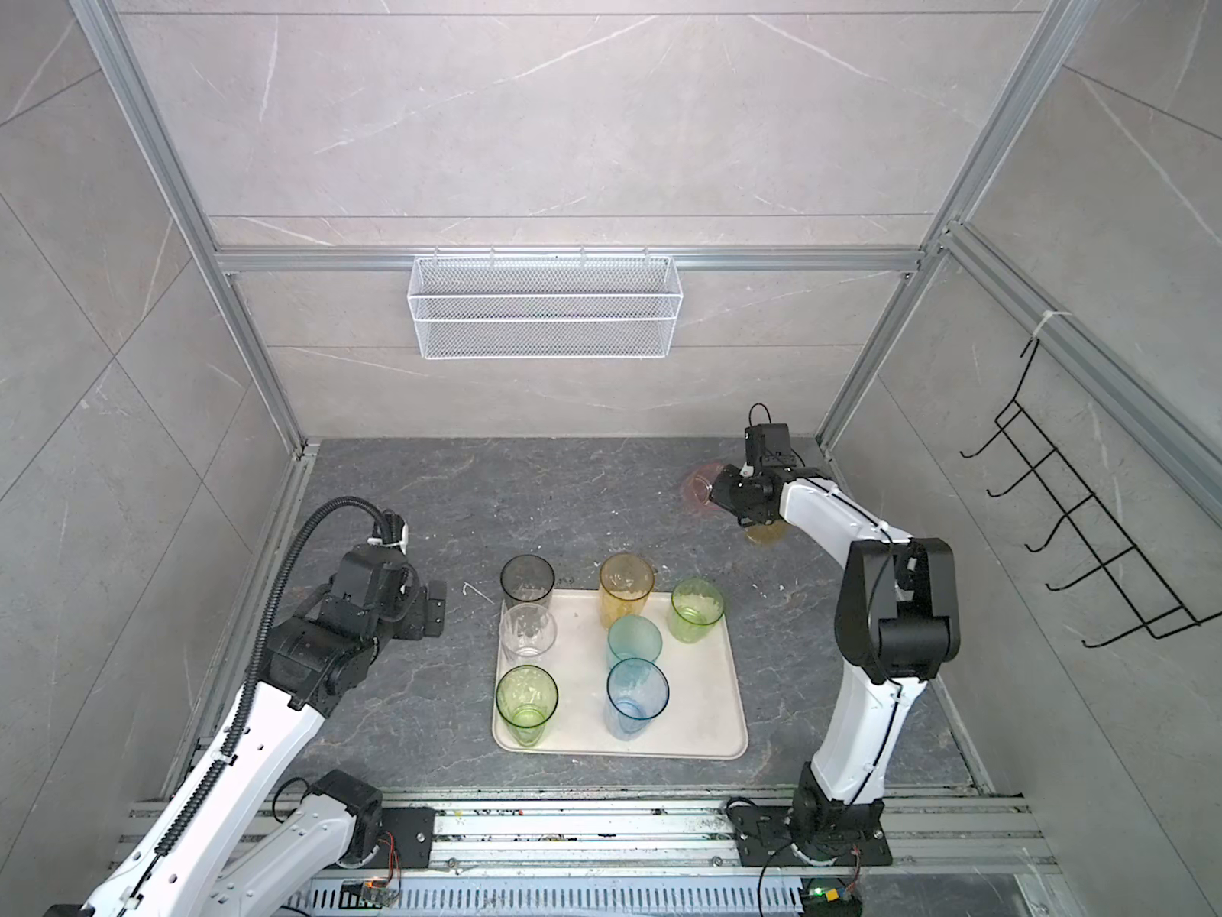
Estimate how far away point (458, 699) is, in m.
0.871
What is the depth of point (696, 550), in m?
1.052
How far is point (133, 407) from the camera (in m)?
0.776
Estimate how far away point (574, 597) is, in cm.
98.4
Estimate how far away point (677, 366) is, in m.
1.129
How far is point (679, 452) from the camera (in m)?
1.225
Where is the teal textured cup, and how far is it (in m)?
(631, 636), 0.892 m
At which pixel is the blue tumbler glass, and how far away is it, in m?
(634, 697), 0.857 m
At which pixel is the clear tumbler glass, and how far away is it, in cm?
(528, 630), 87.4 cm
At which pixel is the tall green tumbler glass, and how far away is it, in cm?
(526, 704), 84.7 cm
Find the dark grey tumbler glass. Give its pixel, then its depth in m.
(521, 574), 0.859 m
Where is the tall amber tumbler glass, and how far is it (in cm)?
(623, 594), 83.0 cm
